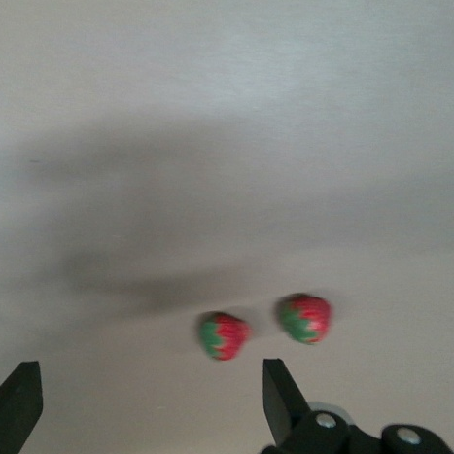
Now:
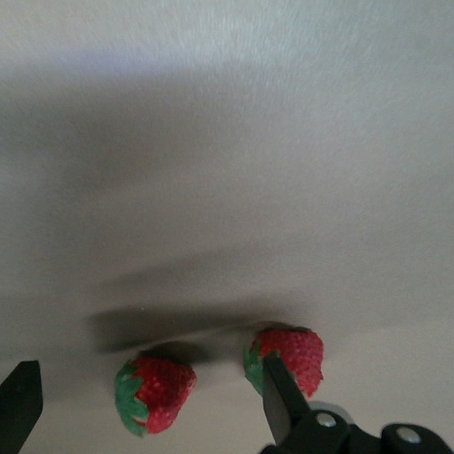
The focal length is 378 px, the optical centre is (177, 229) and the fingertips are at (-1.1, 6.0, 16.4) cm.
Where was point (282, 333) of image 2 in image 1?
[293, 300]
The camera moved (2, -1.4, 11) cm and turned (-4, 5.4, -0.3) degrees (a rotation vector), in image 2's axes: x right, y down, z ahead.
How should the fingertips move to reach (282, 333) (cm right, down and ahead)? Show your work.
In image 1: (293, 300)
Lens distortion: small
With the camera's turn undone = (293, 300) rotated by (4, -5.4, 0.3) degrees = (254, 272)
Disparity in y = 272 - 333 = -61 px
Pixels from centre = 272 - 229 = 43 px
Depth = (focal length * move down - pixels from centre * move ahead) / disparity = (378 * (-1.4) - 43 * 11) / (-61) = (-529.2 - 473) / (-61) = -1002.2 / (-61) = 16.4 cm
Right of the camera = (x - centre x) * depth / focal length = (282 - 177) * 16.4 / 378 = 4.6 cm
Down from the camera = (y - centre y) * depth / focal length = (333 - 229) * 16.4 / 378 = 4.5 cm
Offset = (right, down, depth) - fingertips = (4.6, 4.5, 16.4) - (-1.1, 6.0, 16.4) = (5.7, -1.5, 0.0) cm
Is that point where the fingertips would close? no
